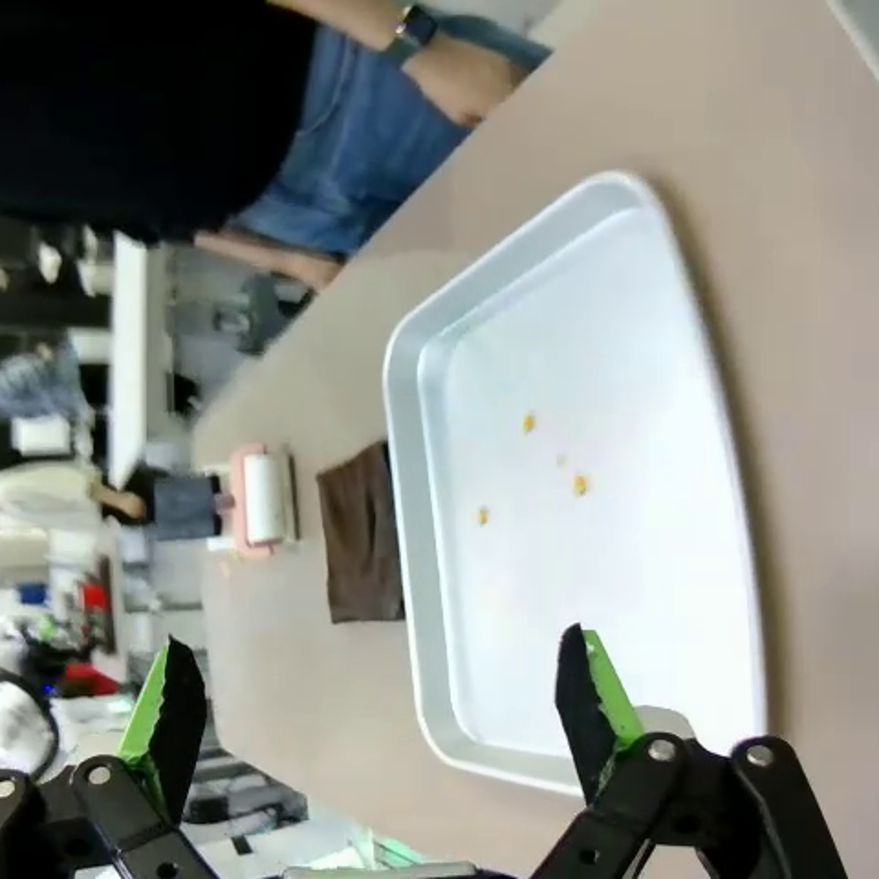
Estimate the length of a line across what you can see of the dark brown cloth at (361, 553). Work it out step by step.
Real size ≈ 15.5 cm
Edge pixels: (353, 459), (367, 620)
Apparent size = sqrt((367 - 353)^2 + (620 - 459)^2) = 162 px
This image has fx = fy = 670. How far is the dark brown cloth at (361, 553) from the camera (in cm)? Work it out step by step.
Distance = focal length * real size / apparent size = 670 * 15.5 / 162 = 64.1 cm
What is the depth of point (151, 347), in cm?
200.4
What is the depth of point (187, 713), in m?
0.126
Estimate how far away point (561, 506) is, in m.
0.412
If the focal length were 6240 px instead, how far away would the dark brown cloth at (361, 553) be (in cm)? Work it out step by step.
Distance = focal length * real size / apparent size = 6240 * 15.5 / 162 = 597.0 cm
